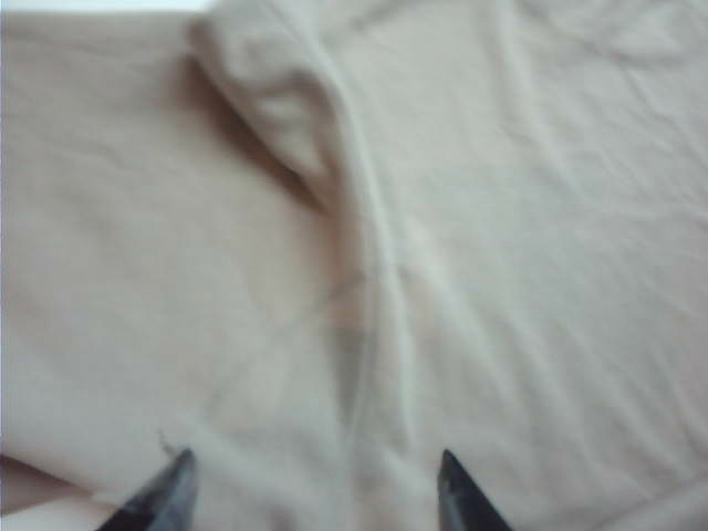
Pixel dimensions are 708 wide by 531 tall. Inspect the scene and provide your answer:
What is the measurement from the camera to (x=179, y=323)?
0.589 feet

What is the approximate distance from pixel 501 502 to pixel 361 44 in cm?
20.6

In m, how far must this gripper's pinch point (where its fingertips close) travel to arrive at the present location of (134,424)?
0.101

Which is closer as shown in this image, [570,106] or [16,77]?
[16,77]

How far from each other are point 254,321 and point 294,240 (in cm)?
3.5

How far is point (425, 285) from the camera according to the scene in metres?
0.214

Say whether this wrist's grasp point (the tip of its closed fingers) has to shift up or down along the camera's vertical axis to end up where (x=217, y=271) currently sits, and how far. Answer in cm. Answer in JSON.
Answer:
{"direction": "up", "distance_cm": 3.6}

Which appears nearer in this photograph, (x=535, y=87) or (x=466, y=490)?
(x=466, y=490)

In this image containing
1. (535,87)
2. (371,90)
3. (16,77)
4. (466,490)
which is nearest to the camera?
(466,490)

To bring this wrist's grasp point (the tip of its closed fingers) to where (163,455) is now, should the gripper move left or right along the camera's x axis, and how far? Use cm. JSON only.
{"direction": "left", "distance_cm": 5.8}

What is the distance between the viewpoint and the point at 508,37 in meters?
0.254

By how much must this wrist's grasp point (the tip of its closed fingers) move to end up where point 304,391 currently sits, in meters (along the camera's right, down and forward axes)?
(-0.013, 0.009, 0.096)

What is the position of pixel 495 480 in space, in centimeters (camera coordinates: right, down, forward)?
(5.5, 9.0, 21.2)

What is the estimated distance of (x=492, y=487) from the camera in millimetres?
211

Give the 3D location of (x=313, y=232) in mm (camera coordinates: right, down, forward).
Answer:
(-20, -14, 203)

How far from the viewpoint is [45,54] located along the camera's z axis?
180 millimetres

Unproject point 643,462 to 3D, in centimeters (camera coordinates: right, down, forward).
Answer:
(13.3, 9.3, 24.0)

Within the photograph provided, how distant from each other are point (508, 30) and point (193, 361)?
0.710 feet

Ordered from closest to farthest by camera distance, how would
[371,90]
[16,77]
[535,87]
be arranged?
[16,77] → [371,90] → [535,87]

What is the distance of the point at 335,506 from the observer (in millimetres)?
188

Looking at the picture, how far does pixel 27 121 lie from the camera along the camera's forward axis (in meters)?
0.174

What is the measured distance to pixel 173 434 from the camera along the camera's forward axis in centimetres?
17.3

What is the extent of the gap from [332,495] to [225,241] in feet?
0.338

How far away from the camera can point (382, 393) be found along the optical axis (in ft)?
0.657

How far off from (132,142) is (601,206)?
0.218m

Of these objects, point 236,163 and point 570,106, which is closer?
point 236,163

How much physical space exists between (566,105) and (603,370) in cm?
13.4
